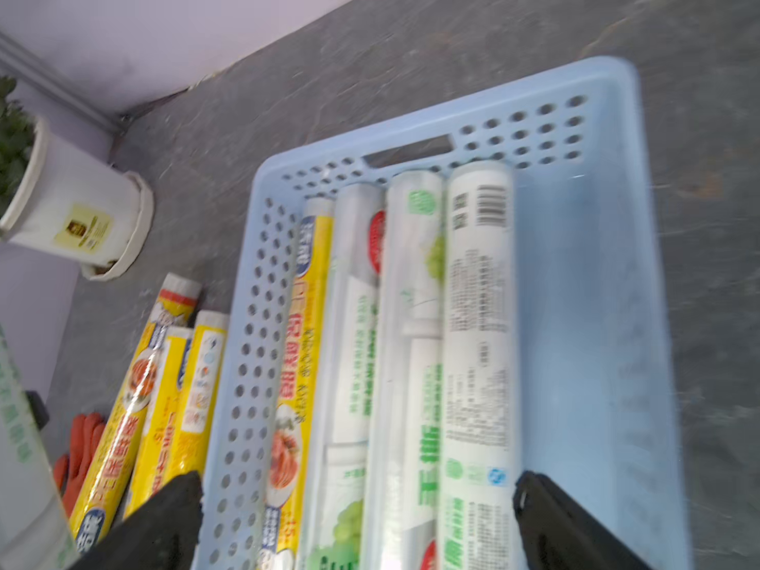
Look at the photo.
For the TCP to aim directly at the basket seen at (557,123), the required in-plane correction is 12.0cm right and 8.5cm up.
For the fingertips to be even with the basket seen at (557,123), the arm must advance 16.9cm.
